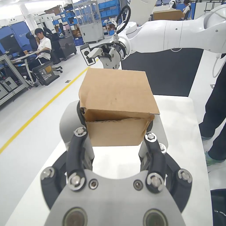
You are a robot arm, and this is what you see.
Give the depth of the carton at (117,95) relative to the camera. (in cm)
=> I'd say 11.2 centimeters.
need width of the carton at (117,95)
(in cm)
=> The carton at (117,95): about 7.6 centimeters.
